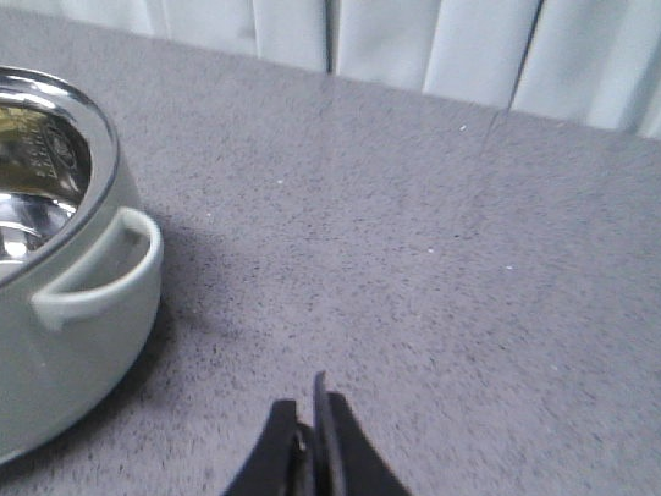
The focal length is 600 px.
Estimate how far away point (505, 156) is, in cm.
57.2
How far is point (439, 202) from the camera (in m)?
0.524
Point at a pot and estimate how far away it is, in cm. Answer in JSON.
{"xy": [14, 359], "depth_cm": 28.4}
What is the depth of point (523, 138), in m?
0.593
